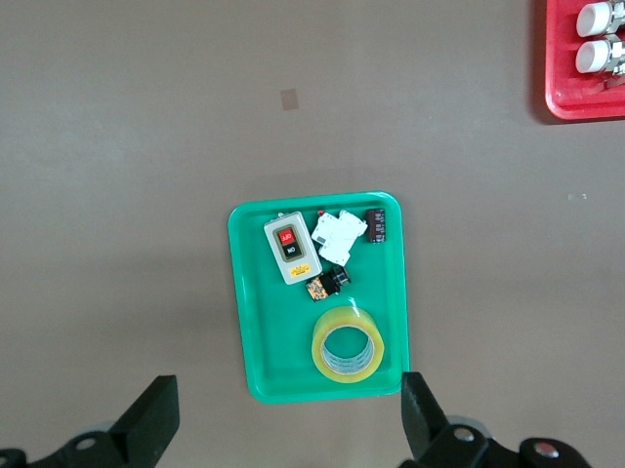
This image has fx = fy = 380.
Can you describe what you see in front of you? A green tray holds a roll of yellowish tape, a pale box with red and black buttons, a white plastic part and a couple of small dark components. Part of a red tray with white-capped metallic items shows at the top right. Two black gripper fingers reach in from the bottom of the view.
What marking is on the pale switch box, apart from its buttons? A small yellow label with dark print
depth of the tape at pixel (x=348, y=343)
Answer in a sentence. The distance between the lens and the tape at pixel (x=348, y=343) is 0.632 m.
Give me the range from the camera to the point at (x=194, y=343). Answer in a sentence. The range from the camera to the point at (x=194, y=343) is 0.634 m.
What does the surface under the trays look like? It is a plain, smooth, grey-brown surface.
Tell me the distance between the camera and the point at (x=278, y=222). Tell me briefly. The point at (x=278, y=222) sits 0.558 m from the camera.
